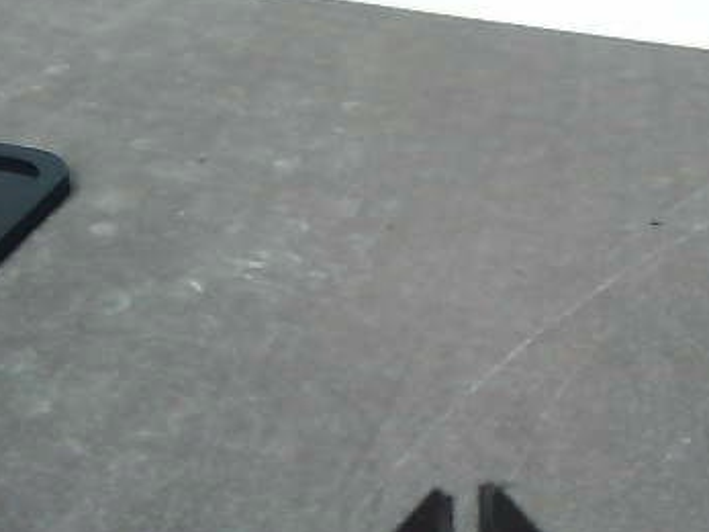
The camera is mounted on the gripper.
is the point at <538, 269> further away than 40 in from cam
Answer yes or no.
no

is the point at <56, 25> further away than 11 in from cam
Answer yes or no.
yes

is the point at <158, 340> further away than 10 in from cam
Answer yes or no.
yes

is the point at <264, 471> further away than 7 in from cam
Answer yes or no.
yes

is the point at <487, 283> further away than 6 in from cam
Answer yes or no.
yes

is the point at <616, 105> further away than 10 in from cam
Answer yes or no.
yes

